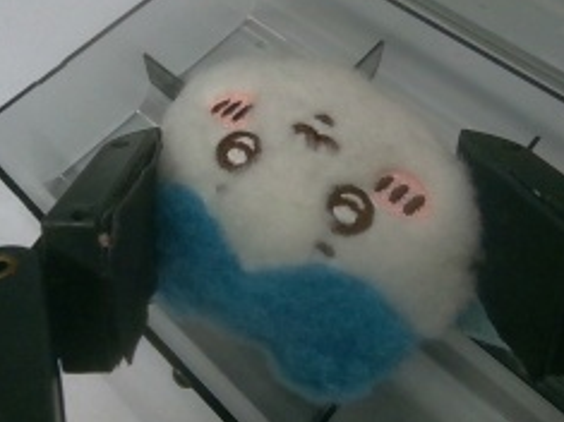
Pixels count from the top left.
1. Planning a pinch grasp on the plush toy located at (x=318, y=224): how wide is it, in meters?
0.053 meters
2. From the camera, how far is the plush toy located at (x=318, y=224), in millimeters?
71 millimeters
